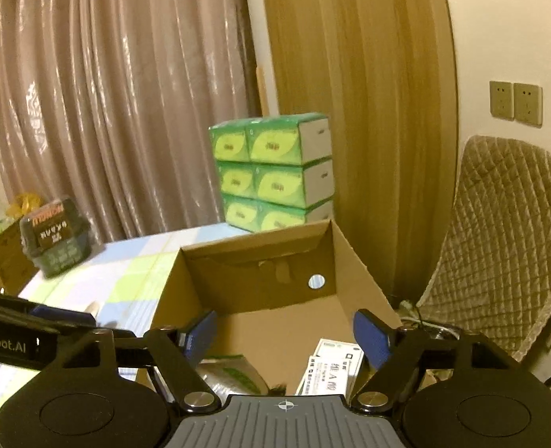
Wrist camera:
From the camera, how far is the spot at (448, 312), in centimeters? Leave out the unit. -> 70.8
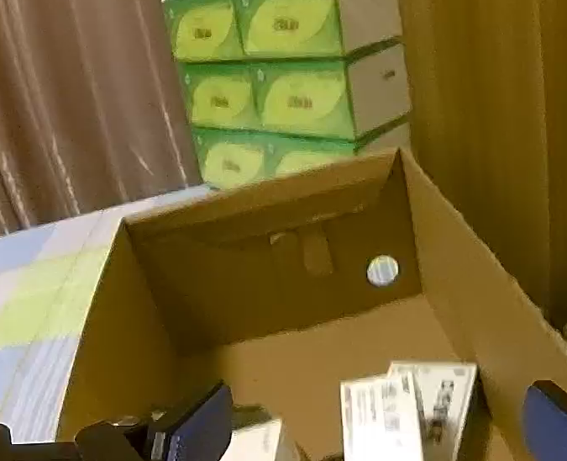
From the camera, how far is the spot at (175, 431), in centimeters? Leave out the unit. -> 10.0
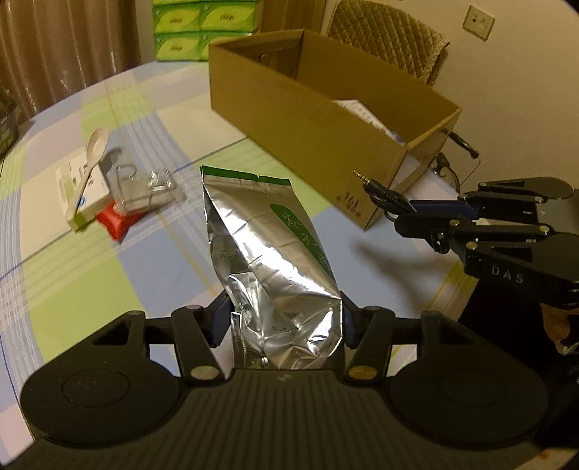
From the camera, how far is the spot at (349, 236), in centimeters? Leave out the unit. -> 31.1
